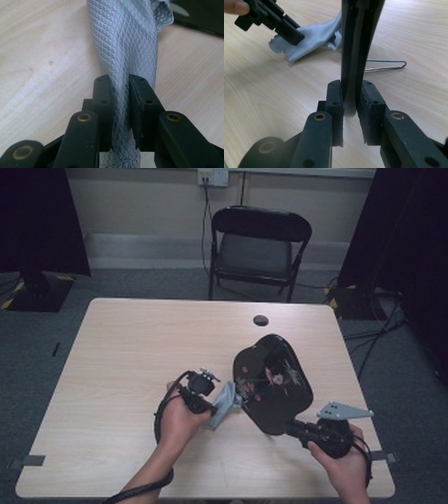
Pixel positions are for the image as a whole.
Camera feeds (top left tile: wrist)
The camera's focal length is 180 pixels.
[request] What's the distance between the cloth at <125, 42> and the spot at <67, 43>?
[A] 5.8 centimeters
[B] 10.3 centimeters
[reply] A
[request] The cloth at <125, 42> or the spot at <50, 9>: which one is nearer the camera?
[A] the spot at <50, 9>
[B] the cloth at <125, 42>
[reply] B
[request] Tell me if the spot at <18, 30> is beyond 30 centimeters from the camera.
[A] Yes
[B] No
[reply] B
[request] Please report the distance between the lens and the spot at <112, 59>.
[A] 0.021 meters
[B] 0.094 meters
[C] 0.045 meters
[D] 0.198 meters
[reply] B
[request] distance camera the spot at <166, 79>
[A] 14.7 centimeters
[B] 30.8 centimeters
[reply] A
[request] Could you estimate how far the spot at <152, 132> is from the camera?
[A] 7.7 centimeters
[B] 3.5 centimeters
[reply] A
